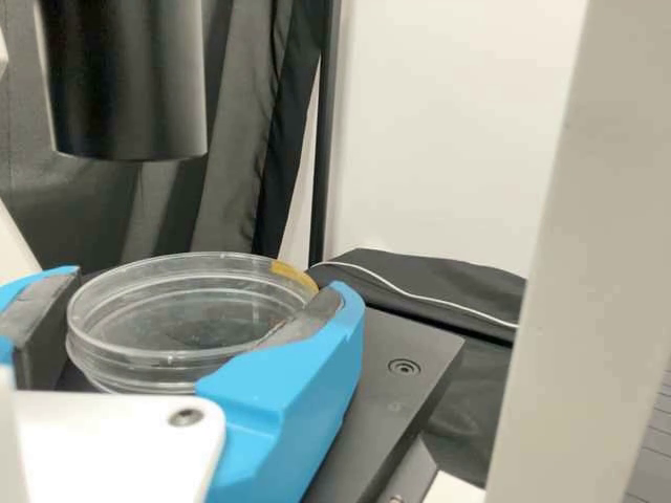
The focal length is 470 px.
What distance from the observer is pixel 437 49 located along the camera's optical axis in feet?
2.57

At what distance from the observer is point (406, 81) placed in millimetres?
833

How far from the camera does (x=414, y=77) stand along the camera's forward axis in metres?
0.82

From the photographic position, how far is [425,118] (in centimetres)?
83.9

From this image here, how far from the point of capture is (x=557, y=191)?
0.09m

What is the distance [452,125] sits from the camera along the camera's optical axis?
0.82 meters

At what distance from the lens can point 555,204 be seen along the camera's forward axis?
0.293 feet

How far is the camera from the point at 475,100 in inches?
30.70

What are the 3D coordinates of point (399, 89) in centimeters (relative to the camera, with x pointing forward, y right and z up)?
(84.5, 11.5, 28.8)

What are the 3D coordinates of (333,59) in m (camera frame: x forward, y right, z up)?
(0.893, -0.002, 0.361)

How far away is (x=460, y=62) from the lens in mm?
771
